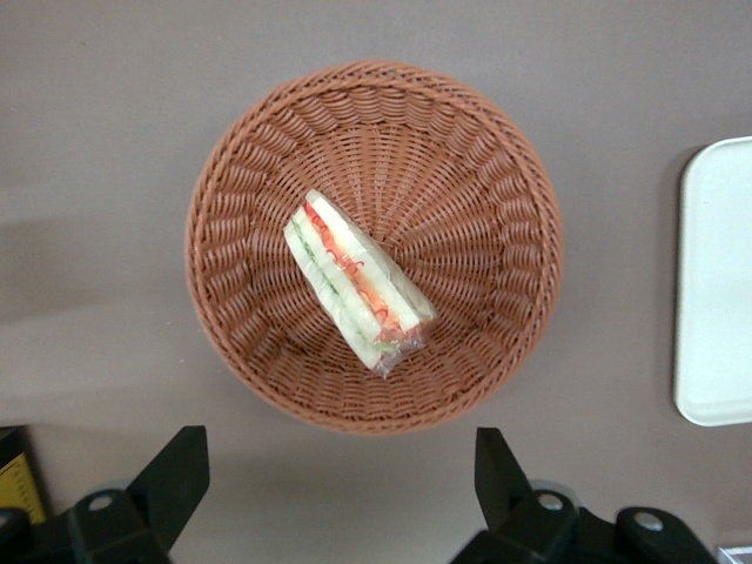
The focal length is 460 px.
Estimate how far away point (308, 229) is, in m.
0.355
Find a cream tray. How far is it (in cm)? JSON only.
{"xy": [714, 294], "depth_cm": 41.2}
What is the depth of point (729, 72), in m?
0.369
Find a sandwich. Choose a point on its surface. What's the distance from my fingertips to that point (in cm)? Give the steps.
Where the fingertips would meet: pixel (345, 434), depth ≈ 16.3 cm
Sandwich: pixel (354, 287), depth ≈ 31.3 cm
Forward = object depth - fingertip depth = 31.3 - 16.3 = 15.0 cm
Right of the fingertips ≈ -0.5 cm
Down from the fingertips ≈ -5.3 cm
Total distance = √(forward² + right² + down²) = √(15.0² + (-0.5)² + (-5.3)²) = 15.9 cm
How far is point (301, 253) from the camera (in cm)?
35.3
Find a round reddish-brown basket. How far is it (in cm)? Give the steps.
Position in the image: (495, 212)
Edges: (242, 380), (506, 116)
Apparent size = √((506 - 242)² + (380 - 116)²) = 373 px
Physical size ≈ 29.0 cm
Depth = focal length · physical size / apparent size = 460 · 29.0 / 373 = 35.8 cm
